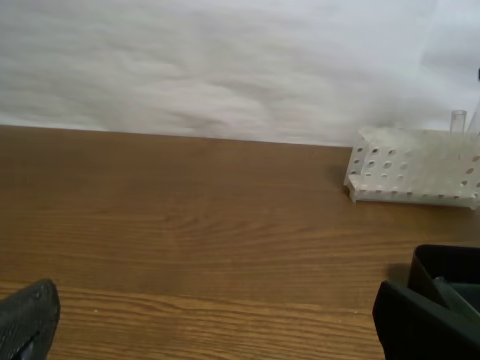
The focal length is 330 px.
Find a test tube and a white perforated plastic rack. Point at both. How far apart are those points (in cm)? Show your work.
Test tube: at (457, 121), depth ≈ 58.1 cm
White perforated plastic rack: at (422, 166), depth ≈ 43.6 cm
Offset in the image plane ≈ 18.1 cm
Depth offset = 58.1 − 43.6 = 14.5 cm
Straight-line distance = √(offset in the image plane² + depth offset²) = √(18.1² + 14.5²) = 23.2 cm
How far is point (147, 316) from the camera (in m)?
0.290
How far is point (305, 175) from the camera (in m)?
0.526
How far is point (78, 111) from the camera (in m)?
0.638
